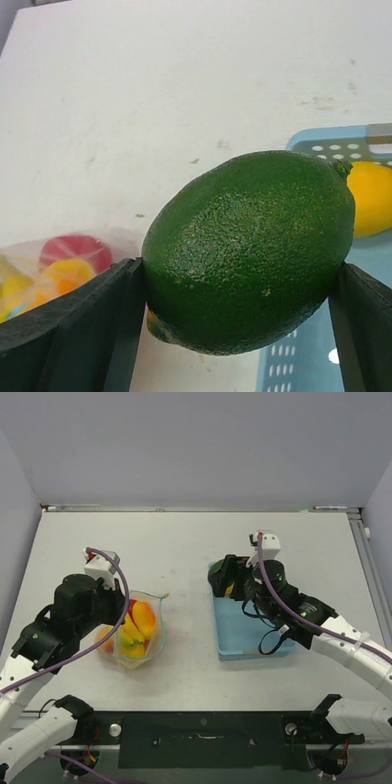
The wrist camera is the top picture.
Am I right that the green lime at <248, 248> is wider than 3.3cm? Yes
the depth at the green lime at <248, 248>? 118mm
